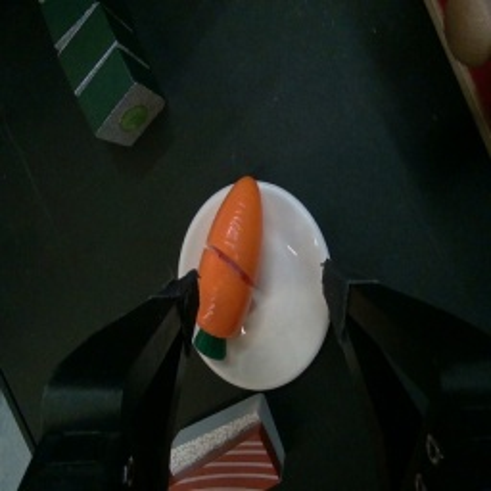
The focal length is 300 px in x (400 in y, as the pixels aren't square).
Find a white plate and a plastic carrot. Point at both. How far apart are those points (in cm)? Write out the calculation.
White plate: pixel (286, 323), depth ≈ 20.5 cm
Plastic carrot: pixel (229, 267), depth ≈ 18.2 cm
Difference in the image plane ≈ 4.8 cm
Depth difference = 20.5 − 18.2 = 2.3 cm
Straight-line distance = √(difference in the image plane² + depth difference²) = √(4.8² + 2.3²) = 5.3 cm
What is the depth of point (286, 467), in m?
0.213
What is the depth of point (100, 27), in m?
0.202
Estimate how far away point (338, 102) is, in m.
0.195
